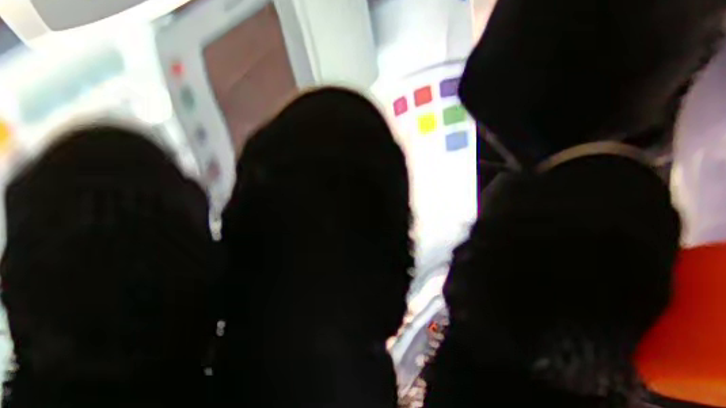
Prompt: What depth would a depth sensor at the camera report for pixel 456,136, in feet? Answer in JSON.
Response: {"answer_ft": 4.7}

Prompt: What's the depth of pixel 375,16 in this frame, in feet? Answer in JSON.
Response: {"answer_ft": 4.1}

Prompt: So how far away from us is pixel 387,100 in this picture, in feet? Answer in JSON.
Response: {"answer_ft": 4.3}

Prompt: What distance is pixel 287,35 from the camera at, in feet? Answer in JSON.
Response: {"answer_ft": 3.3}

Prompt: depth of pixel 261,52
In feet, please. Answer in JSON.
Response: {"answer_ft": 3.1}

